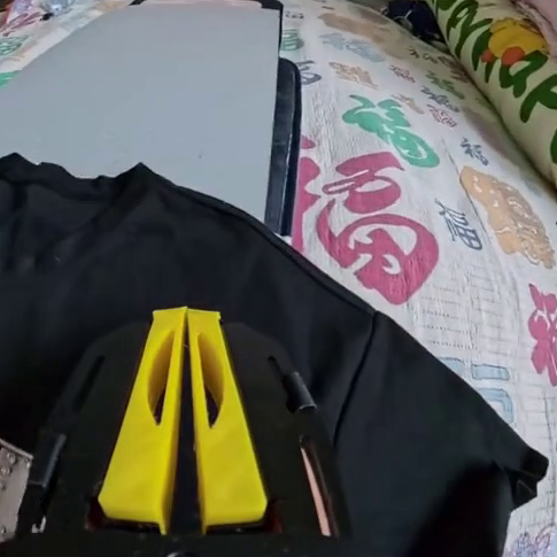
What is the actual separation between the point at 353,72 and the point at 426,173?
0.559m

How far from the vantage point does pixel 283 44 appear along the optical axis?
112.1 centimetres

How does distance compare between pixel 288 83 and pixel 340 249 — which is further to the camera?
pixel 288 83

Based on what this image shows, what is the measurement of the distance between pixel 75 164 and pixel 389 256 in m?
0.630

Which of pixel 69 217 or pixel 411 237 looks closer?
pixel 69 217

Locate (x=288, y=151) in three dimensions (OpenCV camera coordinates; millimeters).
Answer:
(31, -270, 681)

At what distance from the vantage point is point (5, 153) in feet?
1.746

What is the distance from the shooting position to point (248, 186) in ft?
1.932

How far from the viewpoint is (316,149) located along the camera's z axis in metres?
0.726

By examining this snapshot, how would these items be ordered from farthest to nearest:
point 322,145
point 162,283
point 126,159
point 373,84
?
point 373,84 → point 322,145 → point 126,159 → point 162,283

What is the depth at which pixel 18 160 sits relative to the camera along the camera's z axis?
19.42 inches

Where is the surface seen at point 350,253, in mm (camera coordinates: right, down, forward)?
(129, -45, 581)

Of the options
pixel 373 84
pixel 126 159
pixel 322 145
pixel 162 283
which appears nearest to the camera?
pixel 162 283

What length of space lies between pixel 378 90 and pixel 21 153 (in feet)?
3.658

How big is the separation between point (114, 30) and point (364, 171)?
3.914 feet

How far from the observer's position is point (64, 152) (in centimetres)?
55.8

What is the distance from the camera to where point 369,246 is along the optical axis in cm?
60.3

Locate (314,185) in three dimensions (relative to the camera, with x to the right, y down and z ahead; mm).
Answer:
(75, -183, 647)

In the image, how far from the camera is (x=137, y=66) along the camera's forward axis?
2.714ft

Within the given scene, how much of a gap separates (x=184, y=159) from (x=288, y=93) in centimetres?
42.9

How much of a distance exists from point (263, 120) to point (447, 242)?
0.488 metres

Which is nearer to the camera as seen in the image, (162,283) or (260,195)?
(162,283)

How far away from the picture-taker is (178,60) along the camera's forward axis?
0.878 meters
